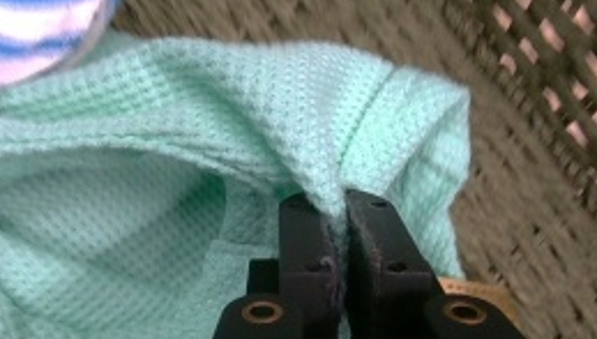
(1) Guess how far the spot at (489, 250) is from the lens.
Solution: 145 mm
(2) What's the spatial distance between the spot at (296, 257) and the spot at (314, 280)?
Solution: 6 mm
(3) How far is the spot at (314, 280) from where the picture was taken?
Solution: 76 mm
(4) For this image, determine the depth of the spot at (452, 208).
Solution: 145 mm
